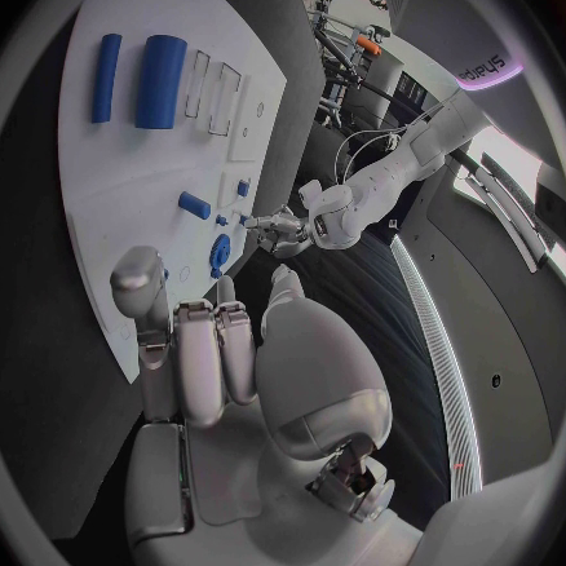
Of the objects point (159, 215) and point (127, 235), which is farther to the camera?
point (159, 215)

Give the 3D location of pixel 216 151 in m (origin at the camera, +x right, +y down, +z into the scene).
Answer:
(-0.087, -0.142, 0.199)

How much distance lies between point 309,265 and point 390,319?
0.891 meters

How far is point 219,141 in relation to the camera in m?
0.193

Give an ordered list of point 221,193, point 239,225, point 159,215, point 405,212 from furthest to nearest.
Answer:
point 405,212 > point 239,225 > point 221,193 > point 159,215

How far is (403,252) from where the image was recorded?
271.3 cm

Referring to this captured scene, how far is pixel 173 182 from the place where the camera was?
143mm

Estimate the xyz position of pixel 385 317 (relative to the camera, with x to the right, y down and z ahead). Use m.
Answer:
(0.929, 0.238, 1.412)

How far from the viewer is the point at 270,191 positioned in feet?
1.758

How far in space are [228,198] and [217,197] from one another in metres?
0.027

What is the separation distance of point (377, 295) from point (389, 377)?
77.2cm

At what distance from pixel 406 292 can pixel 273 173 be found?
7.947 feet

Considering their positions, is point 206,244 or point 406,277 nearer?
point 206,244

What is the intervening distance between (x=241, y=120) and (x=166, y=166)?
5.16 inches

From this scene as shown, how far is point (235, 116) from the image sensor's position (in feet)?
0.647

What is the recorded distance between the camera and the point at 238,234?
1.320ft

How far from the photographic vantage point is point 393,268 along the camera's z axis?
8.078 feet

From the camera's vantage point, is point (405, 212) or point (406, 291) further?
point (405, 212)

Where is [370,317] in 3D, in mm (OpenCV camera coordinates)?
(697, 212, 1287)

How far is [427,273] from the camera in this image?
6.703 ft

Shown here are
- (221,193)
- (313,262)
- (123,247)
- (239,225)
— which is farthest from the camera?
(313,262)

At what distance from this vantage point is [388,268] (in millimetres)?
2329

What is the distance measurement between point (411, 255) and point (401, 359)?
2.040m
